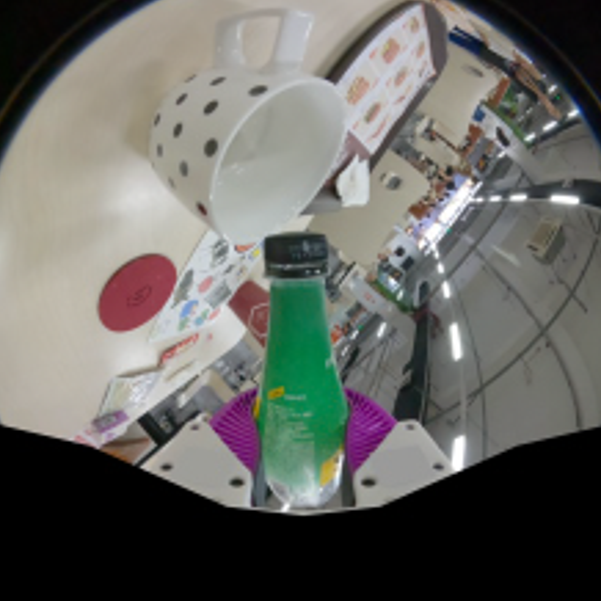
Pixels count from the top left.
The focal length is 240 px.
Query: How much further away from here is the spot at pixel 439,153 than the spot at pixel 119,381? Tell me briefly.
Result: Looks like 173.2 cm.
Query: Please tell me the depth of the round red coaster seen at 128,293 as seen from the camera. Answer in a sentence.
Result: The camera is 16.6 cm from the round red coaster seen at 128,293.
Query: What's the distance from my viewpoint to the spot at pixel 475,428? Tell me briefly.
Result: Roughly 239.4 cm.
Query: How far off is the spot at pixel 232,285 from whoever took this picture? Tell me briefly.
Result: 34.8 cm or so.
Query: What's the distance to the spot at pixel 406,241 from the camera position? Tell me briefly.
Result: Looks like 658.1 cm.
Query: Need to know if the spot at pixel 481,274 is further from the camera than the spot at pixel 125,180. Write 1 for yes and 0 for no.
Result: 1
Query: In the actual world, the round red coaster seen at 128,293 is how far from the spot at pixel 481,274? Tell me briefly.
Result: Roughly 643.2 cm.
